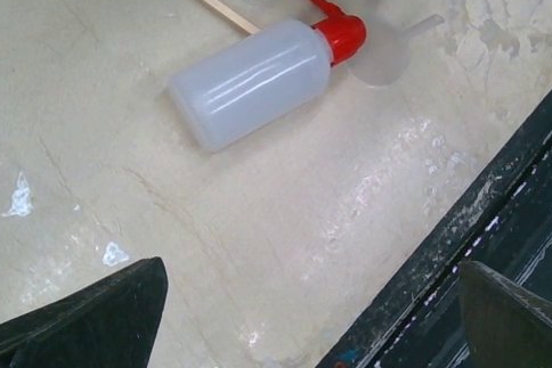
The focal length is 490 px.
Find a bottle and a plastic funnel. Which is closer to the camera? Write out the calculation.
Bottle: pixel (249, 83), depth ≈ 32.9 cm
Plastic funnel: pixel (380, 60), depth ≈ 41.9 cm
Depths: 32.9 < 41.9
Answer: bottle
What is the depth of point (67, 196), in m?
0.34
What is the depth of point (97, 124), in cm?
34.4
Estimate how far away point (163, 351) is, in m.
0.36
